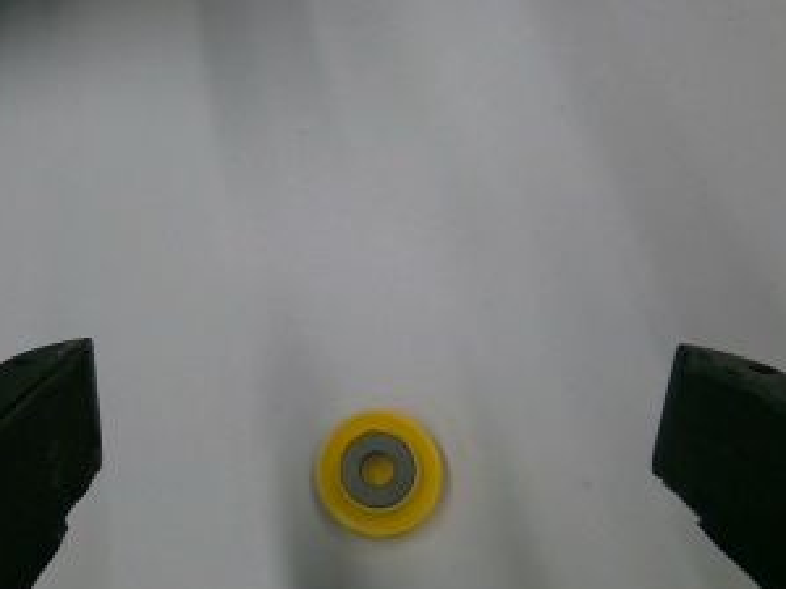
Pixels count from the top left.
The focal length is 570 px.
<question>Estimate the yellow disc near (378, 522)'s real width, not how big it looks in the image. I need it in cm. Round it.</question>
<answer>3 cm</answer>
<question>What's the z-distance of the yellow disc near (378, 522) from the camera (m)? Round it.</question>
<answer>0.13 m</answer>
